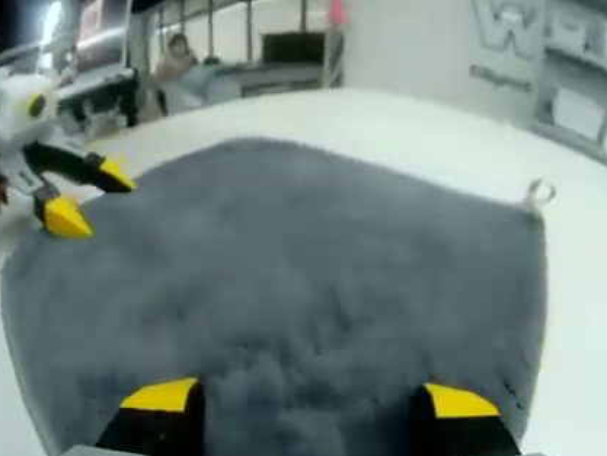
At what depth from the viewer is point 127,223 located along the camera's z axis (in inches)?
8.32

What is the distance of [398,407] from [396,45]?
9.429 feet

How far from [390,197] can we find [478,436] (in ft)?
0.646

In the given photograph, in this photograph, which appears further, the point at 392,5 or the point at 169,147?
the point at 392,5

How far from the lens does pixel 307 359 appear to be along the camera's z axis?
116 millimetres

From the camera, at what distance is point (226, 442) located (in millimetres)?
82

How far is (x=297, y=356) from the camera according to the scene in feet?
0.382

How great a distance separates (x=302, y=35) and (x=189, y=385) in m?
3.870

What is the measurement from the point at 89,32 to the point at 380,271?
2.862 ft

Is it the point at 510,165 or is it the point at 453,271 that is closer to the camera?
the point at 453,271

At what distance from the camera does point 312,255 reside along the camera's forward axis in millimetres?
174

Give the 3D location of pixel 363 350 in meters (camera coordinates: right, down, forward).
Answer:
(0.025, 0.050, 0.119)

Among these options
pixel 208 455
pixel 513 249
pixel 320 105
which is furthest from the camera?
pixel 320 105

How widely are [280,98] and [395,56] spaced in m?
2.136

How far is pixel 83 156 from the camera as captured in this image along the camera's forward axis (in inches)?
9.89

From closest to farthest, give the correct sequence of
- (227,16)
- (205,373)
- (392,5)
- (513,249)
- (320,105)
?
(205,373) < (513,249) < (320,105) < (392,5) < (227,16)

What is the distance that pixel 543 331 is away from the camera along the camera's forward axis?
0.402ft

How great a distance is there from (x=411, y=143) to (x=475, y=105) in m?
2.342

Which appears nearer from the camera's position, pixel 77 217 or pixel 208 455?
pixel 208 455

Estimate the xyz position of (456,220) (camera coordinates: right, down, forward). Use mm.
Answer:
(112, -6, 207)

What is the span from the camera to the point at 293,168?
0.293 meters

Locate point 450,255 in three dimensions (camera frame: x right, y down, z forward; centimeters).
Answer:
(8.9, 1.6, 17.2)

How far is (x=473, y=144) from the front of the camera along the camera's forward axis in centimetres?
47.8
